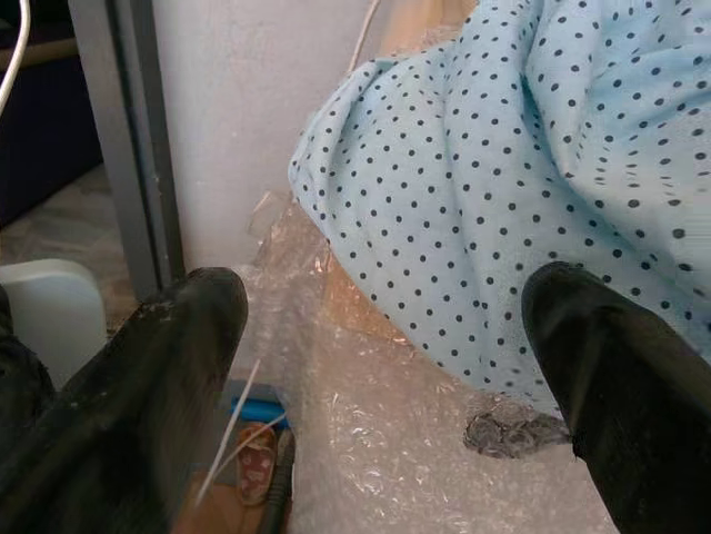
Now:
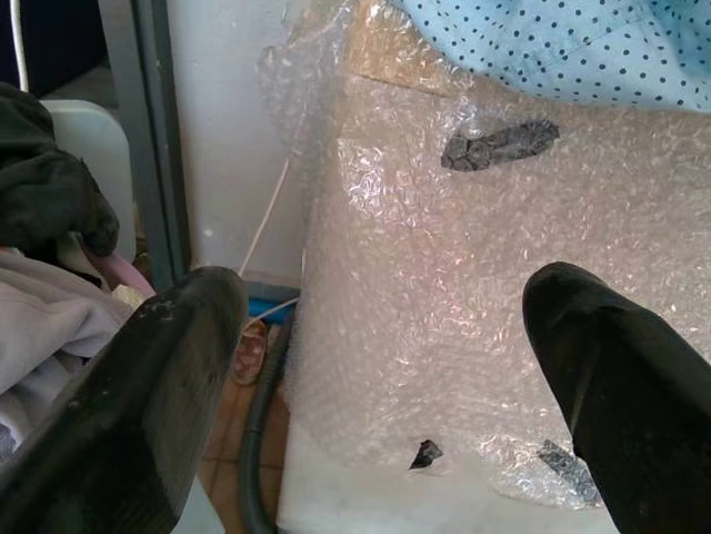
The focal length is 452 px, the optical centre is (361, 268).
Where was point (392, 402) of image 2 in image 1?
out of view
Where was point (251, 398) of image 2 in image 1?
[259, 525]
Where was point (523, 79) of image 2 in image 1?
hidden
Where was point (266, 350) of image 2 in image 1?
[275, 463]
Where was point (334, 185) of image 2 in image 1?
[317, 444]
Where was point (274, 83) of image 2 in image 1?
hidden
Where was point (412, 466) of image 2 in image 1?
out of view
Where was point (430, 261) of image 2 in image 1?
out of view
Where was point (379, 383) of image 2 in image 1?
out of view
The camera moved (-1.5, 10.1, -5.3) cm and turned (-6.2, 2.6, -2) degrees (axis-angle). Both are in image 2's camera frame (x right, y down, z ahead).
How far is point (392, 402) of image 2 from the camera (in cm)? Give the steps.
In image 1: out of view, so can't triangulate
Depth by eye ≈ 31.8 cm
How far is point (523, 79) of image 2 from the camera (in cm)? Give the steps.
In image 1: hidden, so can't triangulate
Depth by eye ≈ 18.7 cm
